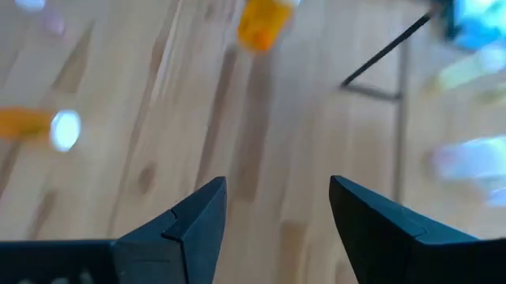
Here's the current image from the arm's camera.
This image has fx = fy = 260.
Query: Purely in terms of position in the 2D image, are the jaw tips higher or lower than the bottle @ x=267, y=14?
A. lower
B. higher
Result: A
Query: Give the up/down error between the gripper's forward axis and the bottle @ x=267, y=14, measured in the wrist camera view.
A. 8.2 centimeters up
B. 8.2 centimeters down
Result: A
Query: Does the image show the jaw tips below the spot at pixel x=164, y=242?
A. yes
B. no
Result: B
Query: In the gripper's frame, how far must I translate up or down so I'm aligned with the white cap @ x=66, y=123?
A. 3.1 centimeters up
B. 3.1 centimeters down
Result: B
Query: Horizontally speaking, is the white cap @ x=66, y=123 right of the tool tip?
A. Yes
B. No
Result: B
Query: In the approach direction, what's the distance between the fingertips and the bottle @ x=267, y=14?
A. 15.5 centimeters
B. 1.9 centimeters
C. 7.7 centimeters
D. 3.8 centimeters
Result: A
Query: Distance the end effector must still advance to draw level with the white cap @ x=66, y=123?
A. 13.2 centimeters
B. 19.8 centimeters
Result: B
